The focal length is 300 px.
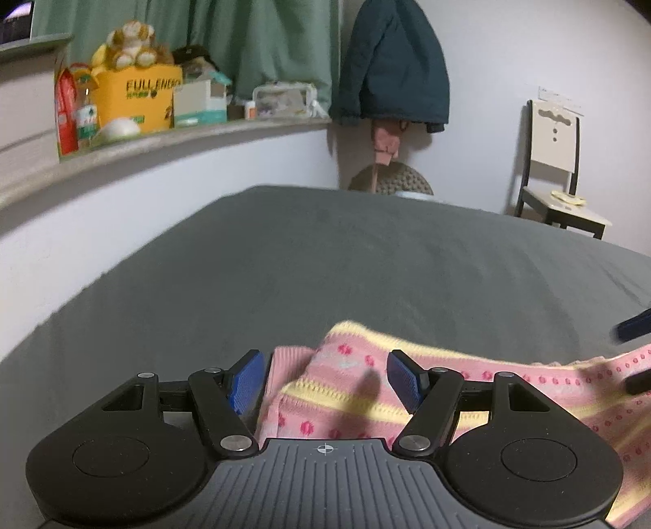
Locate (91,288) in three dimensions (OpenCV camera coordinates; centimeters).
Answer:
(-26.7, 1.2, 26.9)

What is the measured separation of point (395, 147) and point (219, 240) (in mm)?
1130

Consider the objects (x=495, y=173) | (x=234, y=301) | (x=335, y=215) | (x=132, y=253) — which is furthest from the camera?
(x=495, y=173)

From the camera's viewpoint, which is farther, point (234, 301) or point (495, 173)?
point (495, 173)

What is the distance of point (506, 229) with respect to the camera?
48.3 centimetres

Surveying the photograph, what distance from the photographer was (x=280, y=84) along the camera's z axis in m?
1.04

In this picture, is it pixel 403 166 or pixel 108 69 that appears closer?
pixel 108 69

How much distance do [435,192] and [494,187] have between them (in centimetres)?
36.4

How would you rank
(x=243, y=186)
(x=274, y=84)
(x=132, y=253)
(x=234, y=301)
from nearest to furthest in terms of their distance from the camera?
1. (x=234, y=301)
2. (x=132, y=253)
3. (x=243, y=186)
4. (x=274, y=84)

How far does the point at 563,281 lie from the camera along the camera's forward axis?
328mm

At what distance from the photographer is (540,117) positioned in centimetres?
120.5

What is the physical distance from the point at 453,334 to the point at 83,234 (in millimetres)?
415

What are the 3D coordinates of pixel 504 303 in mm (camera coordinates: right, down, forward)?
(185, 28, 280)

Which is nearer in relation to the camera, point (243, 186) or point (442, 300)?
point (442, 300)

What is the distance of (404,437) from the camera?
0.200ft

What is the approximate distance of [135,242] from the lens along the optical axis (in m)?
0.37

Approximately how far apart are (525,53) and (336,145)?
125.5 centimetres

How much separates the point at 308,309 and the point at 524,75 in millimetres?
1816

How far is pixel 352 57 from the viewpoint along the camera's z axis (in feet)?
3.28

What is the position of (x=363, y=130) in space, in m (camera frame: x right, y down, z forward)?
(0.183, -0.746, 1.415)

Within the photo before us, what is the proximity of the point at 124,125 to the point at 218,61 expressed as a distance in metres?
1.06

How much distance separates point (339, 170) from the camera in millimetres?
1584

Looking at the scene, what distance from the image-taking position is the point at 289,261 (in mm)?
340
